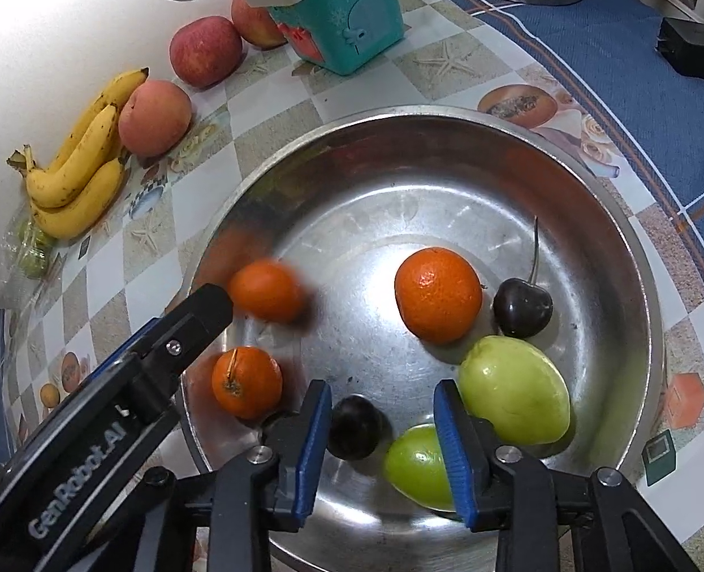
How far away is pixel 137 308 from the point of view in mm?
232

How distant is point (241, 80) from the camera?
0.268 m

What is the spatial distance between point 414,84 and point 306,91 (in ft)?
0.269

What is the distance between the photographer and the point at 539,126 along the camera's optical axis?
0.549 feet

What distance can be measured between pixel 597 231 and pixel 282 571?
0.806 feet

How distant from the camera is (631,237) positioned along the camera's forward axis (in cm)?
10.9

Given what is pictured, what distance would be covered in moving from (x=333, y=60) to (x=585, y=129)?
0.569 ft

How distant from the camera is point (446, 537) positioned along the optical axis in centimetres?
12.6

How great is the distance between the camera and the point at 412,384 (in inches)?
6.22

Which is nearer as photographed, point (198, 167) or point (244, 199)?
point (244, 199)

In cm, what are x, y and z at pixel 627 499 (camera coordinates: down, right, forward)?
(4.7, 6.1, 4.8)

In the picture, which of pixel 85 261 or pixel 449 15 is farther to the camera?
pixel 85 261

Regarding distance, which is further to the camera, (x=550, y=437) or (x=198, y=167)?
(x=198, y=167)

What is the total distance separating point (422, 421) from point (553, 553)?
11.3 centimetres

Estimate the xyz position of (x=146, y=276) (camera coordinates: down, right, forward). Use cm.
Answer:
(-0.9, -16.0, 23.6)

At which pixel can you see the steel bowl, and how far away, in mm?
[630,274], 109 mm

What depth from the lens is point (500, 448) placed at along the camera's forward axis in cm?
7.4

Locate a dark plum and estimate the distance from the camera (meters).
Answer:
[354,425], 0.142 meters

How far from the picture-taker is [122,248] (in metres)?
0.256
